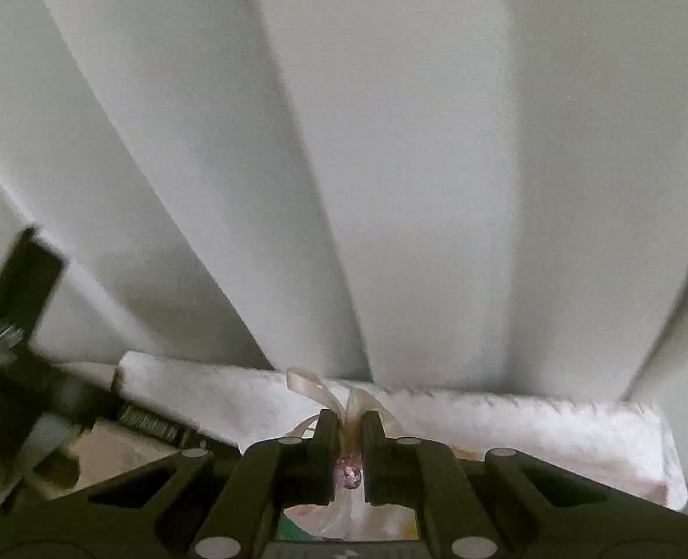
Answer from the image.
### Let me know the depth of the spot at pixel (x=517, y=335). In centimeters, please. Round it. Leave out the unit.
30

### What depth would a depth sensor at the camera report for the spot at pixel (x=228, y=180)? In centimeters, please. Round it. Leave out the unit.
27

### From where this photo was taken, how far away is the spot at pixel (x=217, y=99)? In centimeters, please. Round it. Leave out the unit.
23

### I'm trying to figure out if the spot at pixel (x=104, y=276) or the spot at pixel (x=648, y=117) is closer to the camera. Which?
spot at pixel (x=648, y=117)

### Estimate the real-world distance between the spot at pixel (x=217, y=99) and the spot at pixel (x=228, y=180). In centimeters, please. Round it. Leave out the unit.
6

